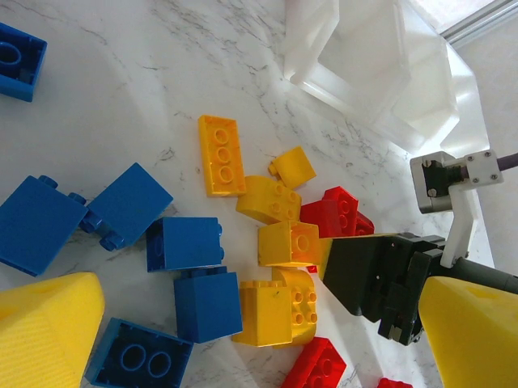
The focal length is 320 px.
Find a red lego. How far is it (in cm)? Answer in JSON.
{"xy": [319, 367], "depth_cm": 24.8}
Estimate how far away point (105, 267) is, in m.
0.19
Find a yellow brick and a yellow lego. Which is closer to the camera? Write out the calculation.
Yellow brick: pixel (265, 299), depth ≈ 22.0 cm
Yellow lego: pixel (223, 173), depth ≈ 25.2 cm
Depths: 22.0 < 25.2
Answer: yellow brick
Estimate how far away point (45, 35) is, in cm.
20.3
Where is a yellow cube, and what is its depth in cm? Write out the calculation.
Position in the image: (292, 167)
Opposite edges: (277, 177), (309, 160)
Span in the image = sqrt((309 - 277)^2 + (177 - 160)^2) = 36 px
Real span ≈ 3.2 cm
Depth = focal length * real span / span in the image = 320 * 3.2 / 36 = 28.4 cm
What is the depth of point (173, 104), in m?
0.25
